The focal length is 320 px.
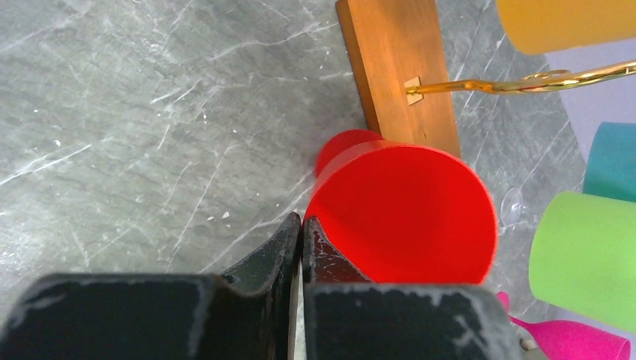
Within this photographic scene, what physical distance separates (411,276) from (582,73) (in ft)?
0.60

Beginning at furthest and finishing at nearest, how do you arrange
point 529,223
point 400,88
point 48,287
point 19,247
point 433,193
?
point 529,223 → point 400,88 → point 19,247 → point 433,193 → point 48,287

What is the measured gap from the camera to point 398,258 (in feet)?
0.55

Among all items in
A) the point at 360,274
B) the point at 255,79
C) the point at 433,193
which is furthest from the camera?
the point at 255,79

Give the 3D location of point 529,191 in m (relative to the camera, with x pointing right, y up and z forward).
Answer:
(0.379, -0.017, 0.572)

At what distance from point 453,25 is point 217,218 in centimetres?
36.3

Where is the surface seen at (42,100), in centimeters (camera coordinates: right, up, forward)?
(-17.3, 5.2, 20.2)

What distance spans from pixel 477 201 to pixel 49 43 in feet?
0.86

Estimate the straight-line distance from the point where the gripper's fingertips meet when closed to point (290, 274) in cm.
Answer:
5.8

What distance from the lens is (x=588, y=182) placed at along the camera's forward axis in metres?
0.25

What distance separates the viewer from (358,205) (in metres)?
0.17

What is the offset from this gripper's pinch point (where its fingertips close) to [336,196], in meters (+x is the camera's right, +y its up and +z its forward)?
(0.016, 0.010, 0.019)

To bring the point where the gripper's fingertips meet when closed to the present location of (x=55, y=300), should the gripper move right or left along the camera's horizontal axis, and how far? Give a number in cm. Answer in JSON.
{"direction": "left", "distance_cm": 2.0}

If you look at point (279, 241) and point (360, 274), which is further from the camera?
point (279, 241)

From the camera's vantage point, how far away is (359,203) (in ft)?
0.56

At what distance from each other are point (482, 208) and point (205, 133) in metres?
0.21

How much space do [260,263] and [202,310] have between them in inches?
2.23

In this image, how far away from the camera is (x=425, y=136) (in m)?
0.37

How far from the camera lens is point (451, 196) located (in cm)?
15.5

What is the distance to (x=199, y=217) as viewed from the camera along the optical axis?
0.27m

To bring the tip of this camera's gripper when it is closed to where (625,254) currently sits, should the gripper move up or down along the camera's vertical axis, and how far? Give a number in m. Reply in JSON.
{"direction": "down", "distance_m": 0.022}

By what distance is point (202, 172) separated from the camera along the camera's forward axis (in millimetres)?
261

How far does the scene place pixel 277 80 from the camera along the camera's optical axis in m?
0.28

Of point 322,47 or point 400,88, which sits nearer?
point 322,47

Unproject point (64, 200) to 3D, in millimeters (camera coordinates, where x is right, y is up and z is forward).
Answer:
(-170, -12, 215)

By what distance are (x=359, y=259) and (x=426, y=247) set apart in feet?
0.11

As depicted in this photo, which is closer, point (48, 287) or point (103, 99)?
point (48, 287)
